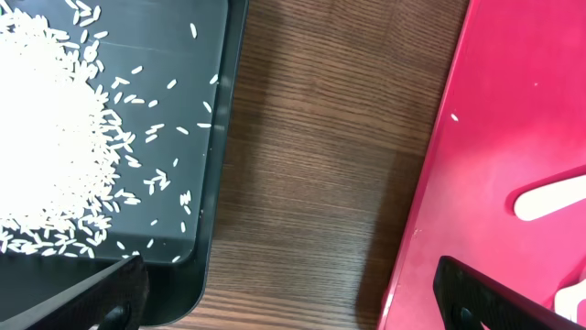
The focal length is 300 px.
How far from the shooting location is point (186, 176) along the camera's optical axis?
0.561 feet

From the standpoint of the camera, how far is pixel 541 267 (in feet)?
0.794

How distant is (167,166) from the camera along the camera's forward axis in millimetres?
168

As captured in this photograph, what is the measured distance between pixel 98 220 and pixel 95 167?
0.031 metres

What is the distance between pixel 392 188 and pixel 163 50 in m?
0.161

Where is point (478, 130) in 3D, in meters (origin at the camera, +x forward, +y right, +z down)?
(0.200, 0.125, -0.024)

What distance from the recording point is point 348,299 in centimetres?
21.7

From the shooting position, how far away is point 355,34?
0.563 feet

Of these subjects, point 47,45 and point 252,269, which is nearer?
point 47,45

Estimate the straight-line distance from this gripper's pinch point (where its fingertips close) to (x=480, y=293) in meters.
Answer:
0.052

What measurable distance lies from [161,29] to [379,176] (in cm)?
15.3

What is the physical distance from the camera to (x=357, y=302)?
0.219 m

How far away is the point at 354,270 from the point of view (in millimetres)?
212

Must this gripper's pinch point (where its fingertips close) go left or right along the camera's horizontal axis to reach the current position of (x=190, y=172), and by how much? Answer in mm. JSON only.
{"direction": "left", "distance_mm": 58}

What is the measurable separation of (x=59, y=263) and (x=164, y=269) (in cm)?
5.7

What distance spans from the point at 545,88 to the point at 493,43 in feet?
0.177

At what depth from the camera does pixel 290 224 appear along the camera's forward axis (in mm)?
194

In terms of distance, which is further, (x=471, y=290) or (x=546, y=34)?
(x=546, y=34)

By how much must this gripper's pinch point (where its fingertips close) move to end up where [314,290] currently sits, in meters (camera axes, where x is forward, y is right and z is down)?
(0.114, 0.015, 0.054)

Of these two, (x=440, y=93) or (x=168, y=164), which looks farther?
(x=440, y=93)

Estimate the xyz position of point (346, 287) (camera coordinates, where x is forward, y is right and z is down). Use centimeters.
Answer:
(21.4, 3.8, 8.7)

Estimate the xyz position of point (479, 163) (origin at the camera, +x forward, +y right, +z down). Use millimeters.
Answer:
(206, 129, -2)

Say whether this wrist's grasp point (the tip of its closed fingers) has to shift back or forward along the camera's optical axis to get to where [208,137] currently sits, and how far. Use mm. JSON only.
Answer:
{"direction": "forward", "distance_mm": 73}

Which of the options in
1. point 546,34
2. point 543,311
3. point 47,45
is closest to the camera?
point 543,311

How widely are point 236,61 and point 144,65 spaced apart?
2.11 inches

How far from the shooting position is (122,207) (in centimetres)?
16.9

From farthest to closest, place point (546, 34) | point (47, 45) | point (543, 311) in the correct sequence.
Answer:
point (546, 34) > point (47, 45) > point (543, 311)
